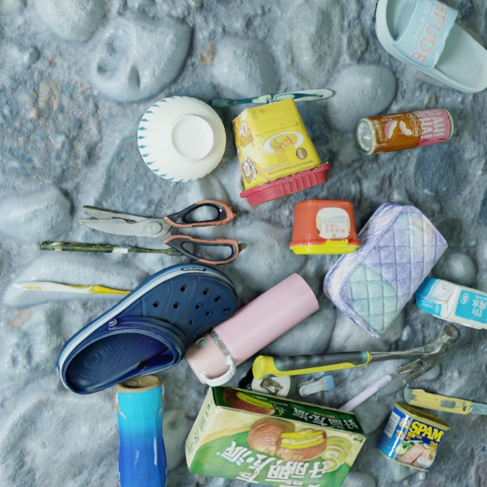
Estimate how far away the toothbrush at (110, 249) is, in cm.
89.3
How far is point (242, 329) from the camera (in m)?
0.922
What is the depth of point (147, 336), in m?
0.835
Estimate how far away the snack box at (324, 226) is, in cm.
99.0
